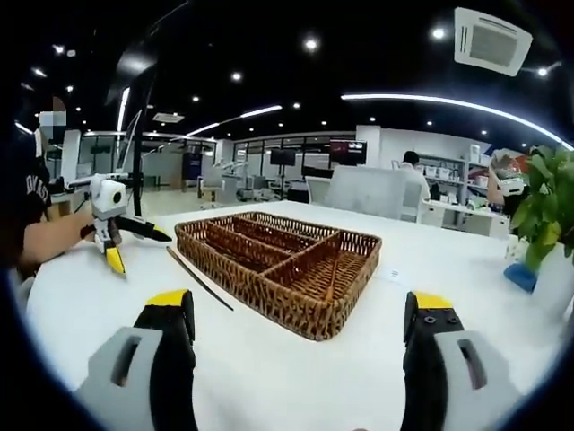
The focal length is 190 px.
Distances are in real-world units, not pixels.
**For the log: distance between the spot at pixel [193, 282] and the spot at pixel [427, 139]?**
5.88 meters

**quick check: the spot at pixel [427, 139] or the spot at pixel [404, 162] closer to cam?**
The spot at pixel [404, 162]

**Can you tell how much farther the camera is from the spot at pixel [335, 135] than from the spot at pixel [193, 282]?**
5.28 meters

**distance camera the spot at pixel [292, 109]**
4.61 meters

